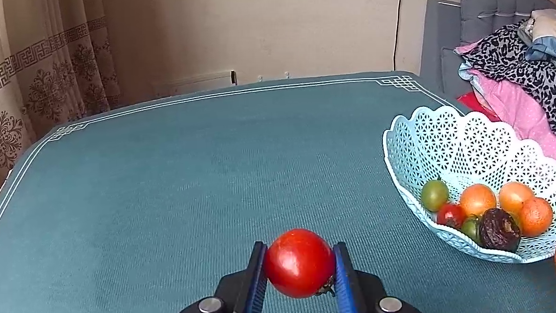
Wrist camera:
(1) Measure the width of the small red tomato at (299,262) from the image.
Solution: ~2.7 cm.
